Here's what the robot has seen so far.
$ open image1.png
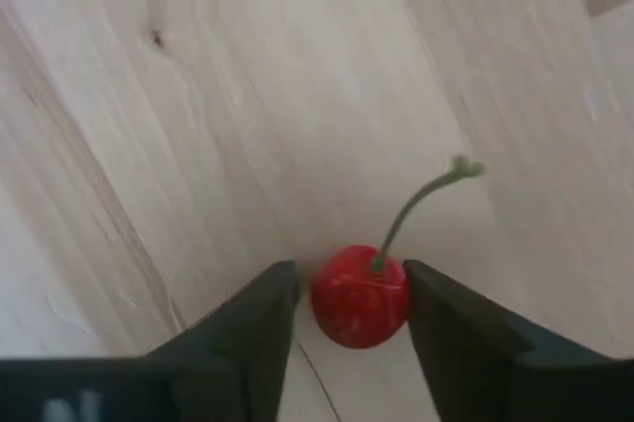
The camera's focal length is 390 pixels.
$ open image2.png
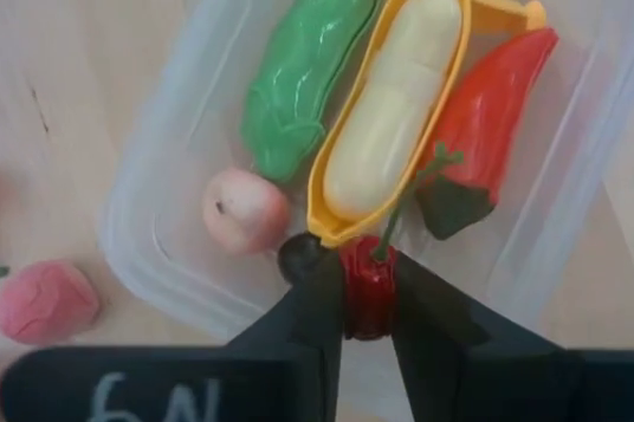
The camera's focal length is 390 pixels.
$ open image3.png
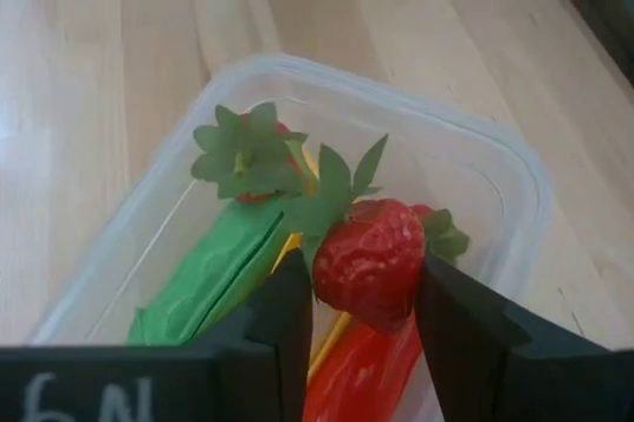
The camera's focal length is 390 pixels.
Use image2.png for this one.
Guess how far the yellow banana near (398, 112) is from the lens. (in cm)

13.4 centimeters.

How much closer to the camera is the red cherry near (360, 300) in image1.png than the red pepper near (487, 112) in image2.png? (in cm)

4.9 centimeters.

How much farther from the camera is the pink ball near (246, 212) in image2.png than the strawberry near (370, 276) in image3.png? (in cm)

4.5 centimeters.

